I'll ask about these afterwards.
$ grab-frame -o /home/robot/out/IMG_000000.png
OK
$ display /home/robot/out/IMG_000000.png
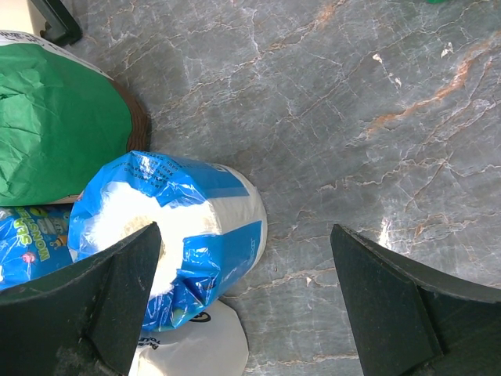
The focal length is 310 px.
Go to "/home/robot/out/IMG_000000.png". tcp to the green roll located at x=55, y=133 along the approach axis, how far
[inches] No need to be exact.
Approx. 3 in

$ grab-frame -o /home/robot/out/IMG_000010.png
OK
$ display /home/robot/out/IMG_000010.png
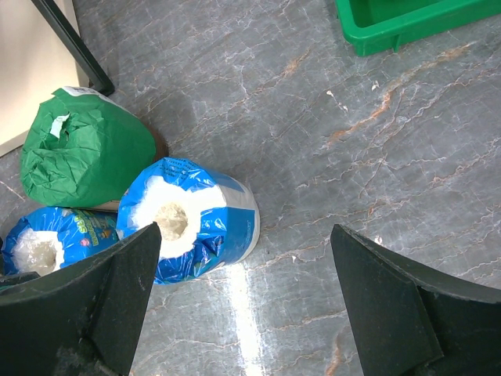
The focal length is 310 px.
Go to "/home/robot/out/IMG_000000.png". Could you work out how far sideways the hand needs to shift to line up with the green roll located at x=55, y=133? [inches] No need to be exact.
Left 5 in

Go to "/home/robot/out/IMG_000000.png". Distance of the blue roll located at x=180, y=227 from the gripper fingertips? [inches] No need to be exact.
Approx. 2 in

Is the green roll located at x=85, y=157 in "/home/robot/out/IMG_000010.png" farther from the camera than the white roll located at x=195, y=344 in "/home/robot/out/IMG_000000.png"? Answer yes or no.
Yes

